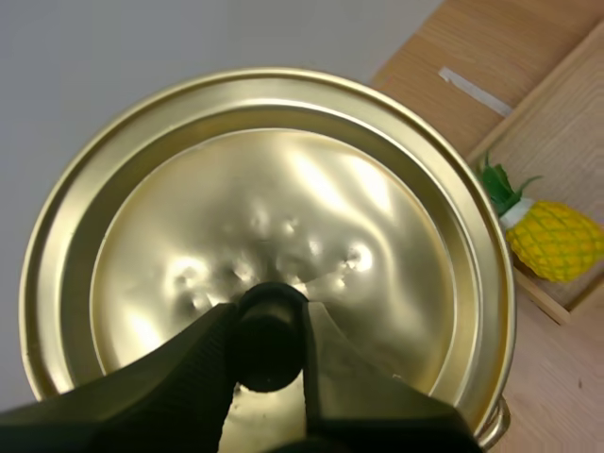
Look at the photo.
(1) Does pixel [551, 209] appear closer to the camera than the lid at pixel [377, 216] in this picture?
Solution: no
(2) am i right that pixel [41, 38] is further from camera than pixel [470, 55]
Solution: no
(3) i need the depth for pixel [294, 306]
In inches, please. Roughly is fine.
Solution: The depth is 5 inches.
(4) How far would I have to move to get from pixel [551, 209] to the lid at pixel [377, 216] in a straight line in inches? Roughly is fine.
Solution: I get 11 inches.
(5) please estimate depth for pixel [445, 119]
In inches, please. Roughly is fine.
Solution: Looks like 17 inches.
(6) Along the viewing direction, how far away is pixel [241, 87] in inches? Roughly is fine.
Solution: Roughly 5 inches.
